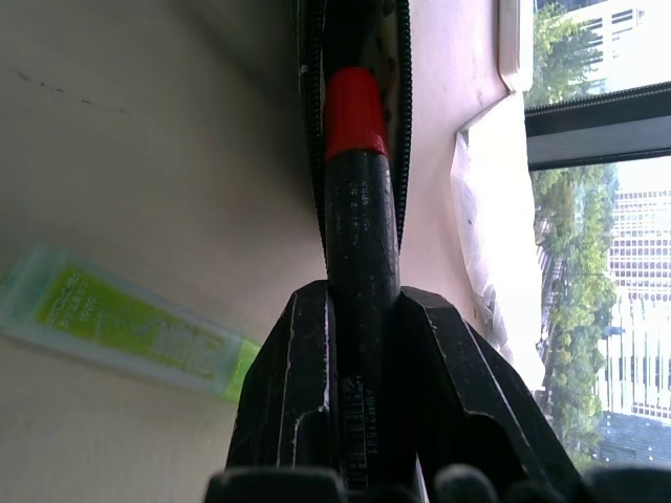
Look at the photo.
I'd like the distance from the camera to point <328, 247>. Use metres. I'd estimate 0.095 m.
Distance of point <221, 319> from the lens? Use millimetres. 132 mm or so.
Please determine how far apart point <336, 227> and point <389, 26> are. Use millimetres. ~62 mm
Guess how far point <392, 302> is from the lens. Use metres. Depth: 0.085 m.
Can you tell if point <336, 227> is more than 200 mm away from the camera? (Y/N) N
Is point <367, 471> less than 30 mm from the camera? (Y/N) N
